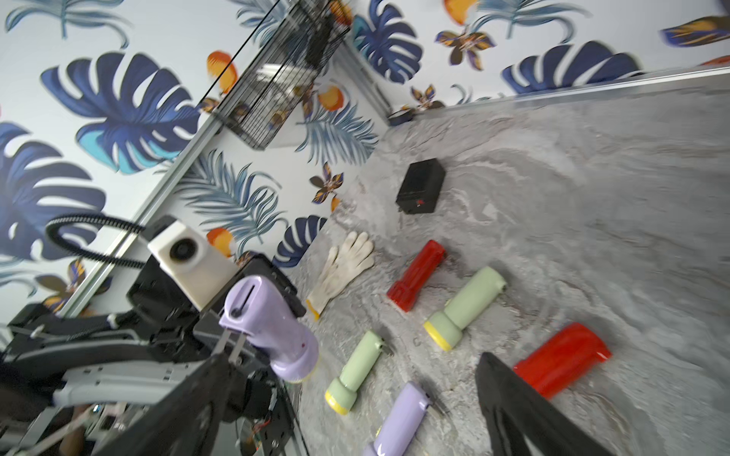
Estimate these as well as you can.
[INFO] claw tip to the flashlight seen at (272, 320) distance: 4.1 inches
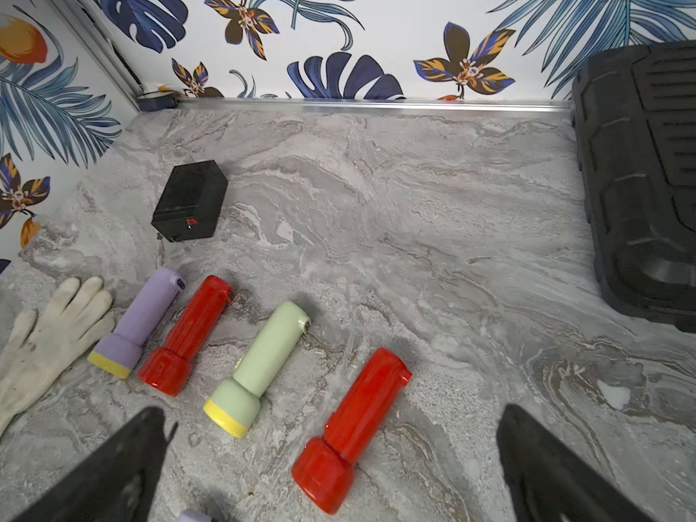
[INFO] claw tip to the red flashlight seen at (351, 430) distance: 8.2 inches
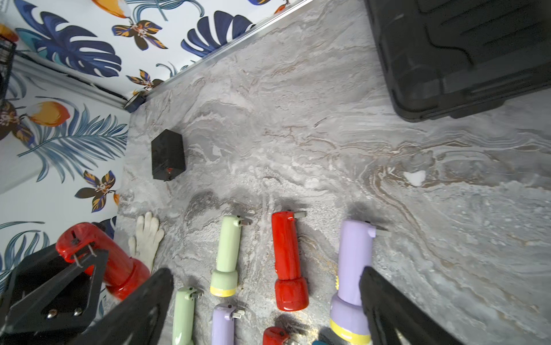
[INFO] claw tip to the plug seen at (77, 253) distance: 9.0 inches
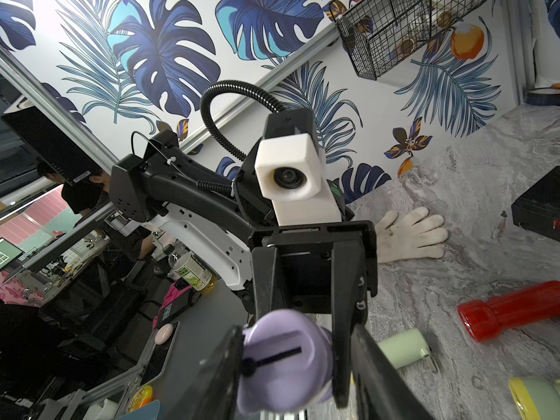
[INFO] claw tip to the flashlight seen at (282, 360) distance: 0.4 inches
